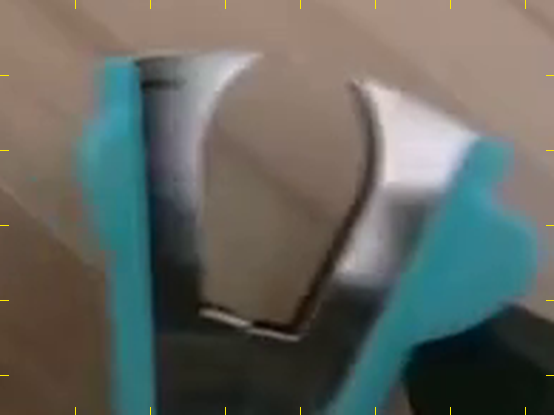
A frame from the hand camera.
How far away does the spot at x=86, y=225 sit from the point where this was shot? about 10.9 centimeters
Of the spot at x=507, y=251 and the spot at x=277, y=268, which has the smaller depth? the spot at x=507, y=251
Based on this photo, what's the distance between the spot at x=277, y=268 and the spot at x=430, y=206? about 3.0 centimeters
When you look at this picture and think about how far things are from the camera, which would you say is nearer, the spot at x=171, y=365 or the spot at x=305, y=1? the spot at x=171, y=365
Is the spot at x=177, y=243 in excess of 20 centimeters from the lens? no
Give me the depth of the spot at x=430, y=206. about 8.8 centimeters
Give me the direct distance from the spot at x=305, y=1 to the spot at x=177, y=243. about 4.8 centimeters
